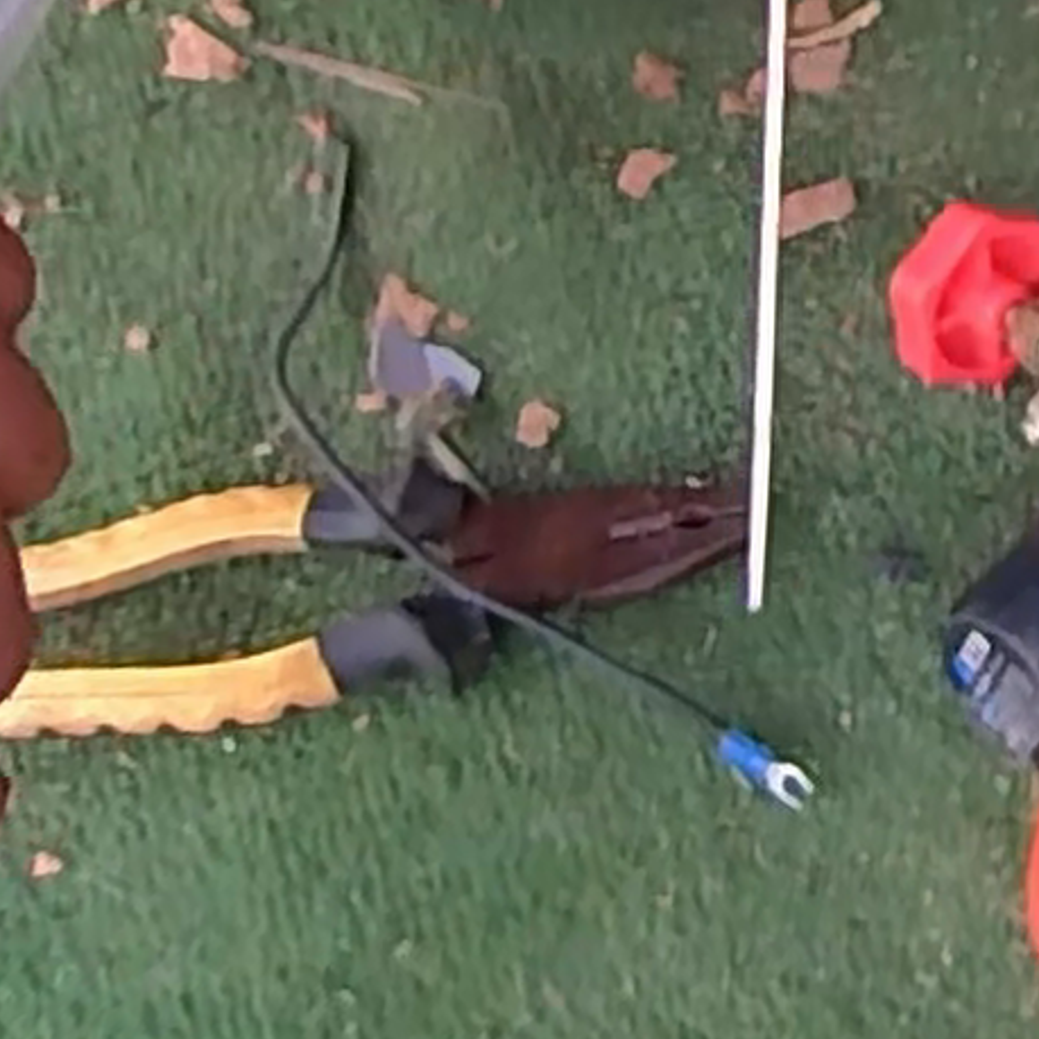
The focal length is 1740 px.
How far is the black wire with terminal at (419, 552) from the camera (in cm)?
38.4
